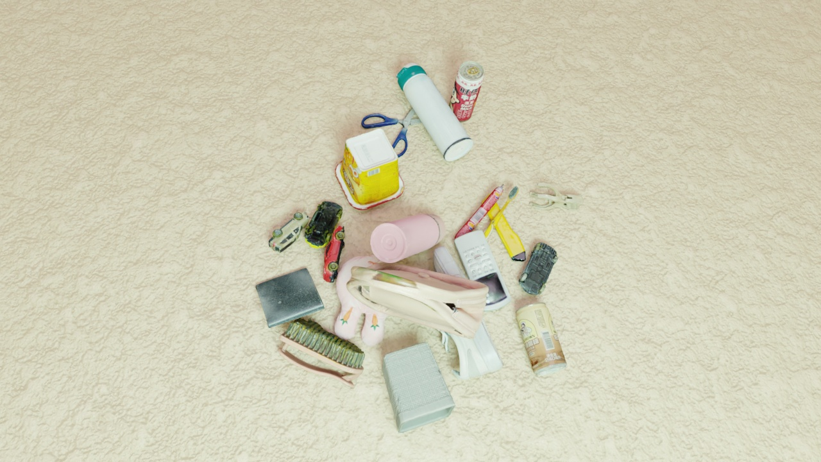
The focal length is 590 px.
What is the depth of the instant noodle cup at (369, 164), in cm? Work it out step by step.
Opposite edges: (356, 135), (380, 204)
Real size across the view ≈ 13.5 cm
Apparent size = √((380 - 356)² + (204 - 135)²) = 73 px
Depth = focal length · real size / apparent size = 590 · 13.5 / 73 = 109.1 cm
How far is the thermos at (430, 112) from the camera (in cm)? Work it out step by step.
Opposite edges: (403, 67), (463, 156)
Real size across the view ≈ 22.1 cm
Apparent size = √((463 - 403)² + (156 - 67)²) = 107 px
Depth = focal length · real size / apparent size = 590 · 22.1 / 107 = 121.9 cm
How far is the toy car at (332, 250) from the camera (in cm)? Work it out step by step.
Opposite edges: (340, 225), (326, 281)
Real size across the view ≈ 10.4 cm
Apparent size = √((340 - 326)² + (281 - 225)²) = 58 px
Depth = focal length · real size / apparent size = 590 · 10.4 / 58 = 105.8 cm
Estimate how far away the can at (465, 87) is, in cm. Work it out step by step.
Opposite edges: (475, 61), (459, 121)
Real size across the view ≈ 12.5 cm
Apparent size = √((475 - 459)² + (121 - 61)²) = 62 px
Depth = focal length · real size / apparent size = 590 · 12.5 / 62 = 119.0 cm
